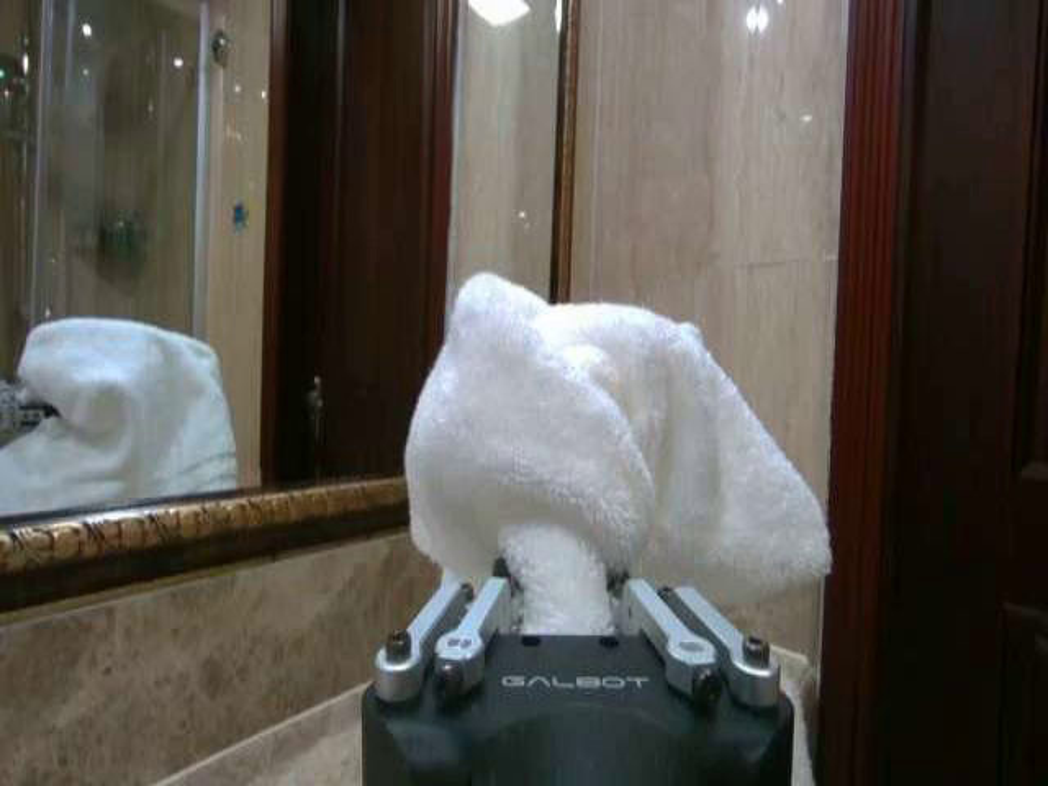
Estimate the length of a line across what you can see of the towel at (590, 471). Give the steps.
Actual size ~ 18.7 cm
Edge pixels: (410, 430), (825, 525)
Apparent size = sqrt((825 - 410)**2 + (525 - 430)**2) = 426 px
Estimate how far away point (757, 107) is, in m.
0.802
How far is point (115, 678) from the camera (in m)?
0.420
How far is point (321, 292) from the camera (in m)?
1.554
